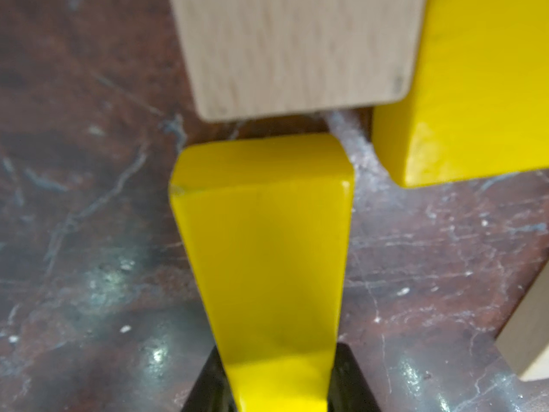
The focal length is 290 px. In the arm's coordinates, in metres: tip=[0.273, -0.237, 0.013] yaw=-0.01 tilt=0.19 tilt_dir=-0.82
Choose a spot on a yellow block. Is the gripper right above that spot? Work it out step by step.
Yellow block: pixel (259, 195)
Going straight down, the gripper lands at: (283, 359)
Gap right in the image ≈ -0.005 m
Gap up in the image ≈ 0.070 m
Image right, in the arm's axes = (cos(yaw), sin(yaw)) = (cos(-0.01), sin(-0.01)) = (1.000, -0.010)
Image up, in the arm's axes = (-sin(yaw), cos(yaw)) = (0.010, 1.000)
Move = gap right × image right + gap up × image up = -0.005 × (1.000, -0.010) + 0.070 × (0.010, 1.000) = (-0.004, 0.070) m
Target = tip + move = (0.273, -0.237) + (-0.004, 0.070) = (0.269, -0.167) m
Length of the move = √((-0.004)² + 0.070²) = 0.070 m
Lined up (within 0.02 m)? 0.070 ≥ 0.02, so no
